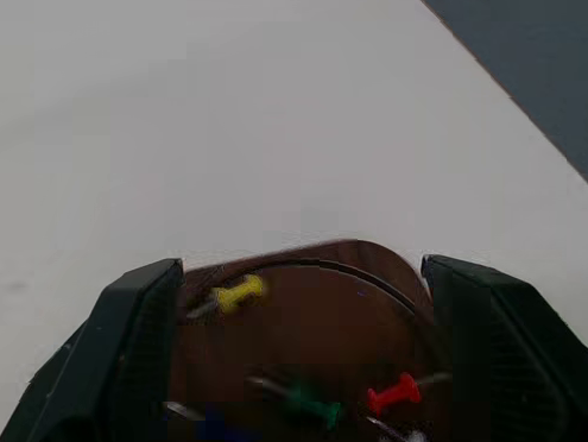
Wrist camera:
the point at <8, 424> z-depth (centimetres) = 5.8
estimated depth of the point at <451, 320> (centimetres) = 9.3
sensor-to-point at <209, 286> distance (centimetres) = 14.7
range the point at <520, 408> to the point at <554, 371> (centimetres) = 0.9
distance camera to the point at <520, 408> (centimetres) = 6.9
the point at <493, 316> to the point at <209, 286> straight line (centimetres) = 9.2
